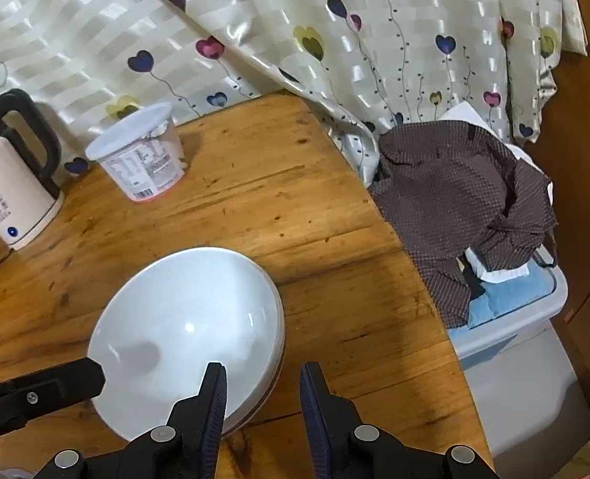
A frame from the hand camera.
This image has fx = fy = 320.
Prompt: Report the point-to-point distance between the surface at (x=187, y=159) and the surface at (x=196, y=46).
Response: ~25.2 cm

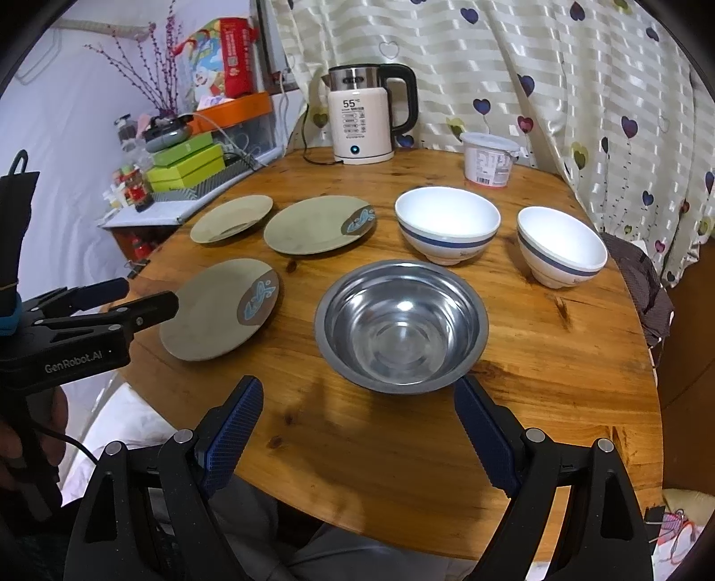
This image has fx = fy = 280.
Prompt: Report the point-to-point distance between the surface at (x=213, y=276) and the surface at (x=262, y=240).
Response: ~9.5 cm

